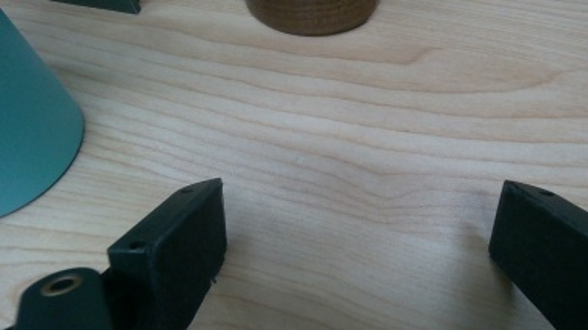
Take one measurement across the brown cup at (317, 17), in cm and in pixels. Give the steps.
Actual span ≈ 4.8 cm
Endpoints: (257, 17), (367, 17)
Span in pixels = 367 - 257 = 110 px
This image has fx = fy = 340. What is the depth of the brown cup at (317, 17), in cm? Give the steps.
Depth = focal length × actual span / span in pixels = 340 × 4.8 / 110 = 14.8 cm
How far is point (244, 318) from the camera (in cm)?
9.2
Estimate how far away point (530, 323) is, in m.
0.091
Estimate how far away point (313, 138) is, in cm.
12.0
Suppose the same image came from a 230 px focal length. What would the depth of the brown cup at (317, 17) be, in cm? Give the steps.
Depth = focal length × actual span / span in pixels = 230 × 4.8 / 110 = 10.0 cm
